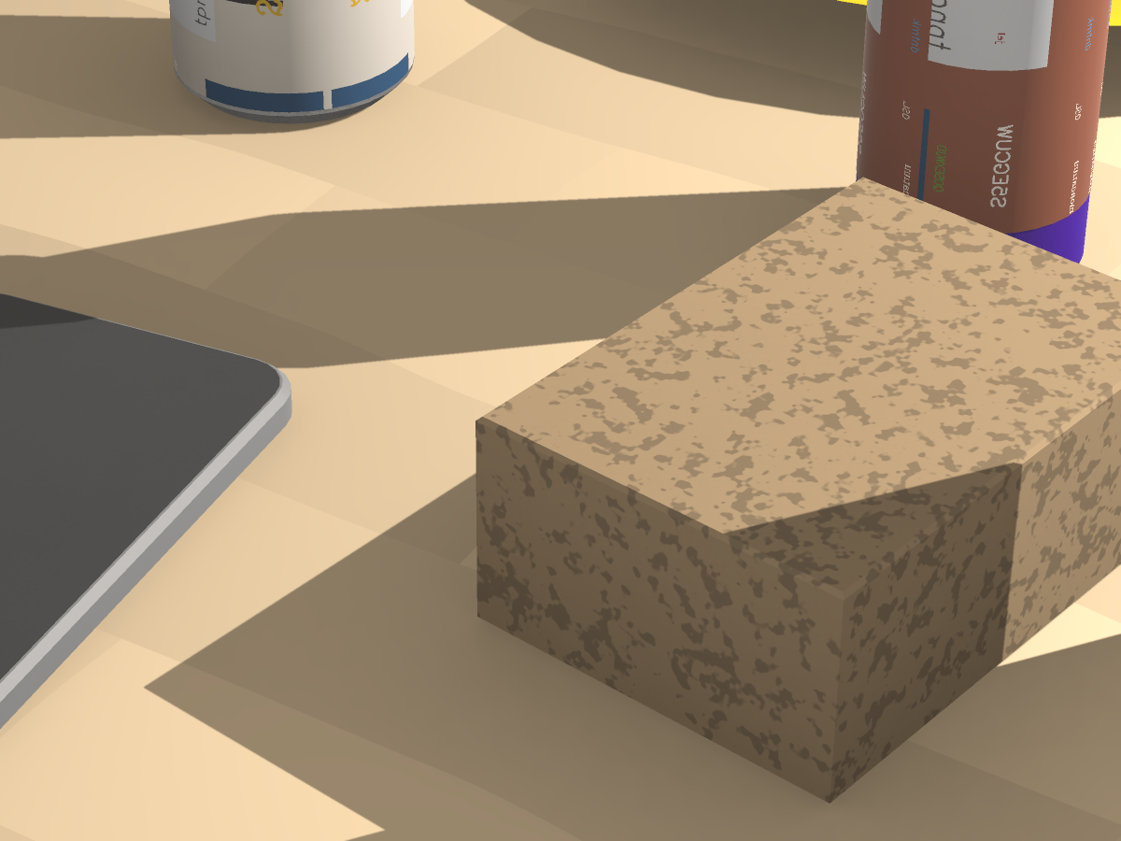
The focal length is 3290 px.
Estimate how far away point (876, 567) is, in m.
0.505
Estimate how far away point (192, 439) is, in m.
0.593
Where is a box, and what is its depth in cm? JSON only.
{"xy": [815, 483], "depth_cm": 52.4}
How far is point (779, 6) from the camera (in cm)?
75.8
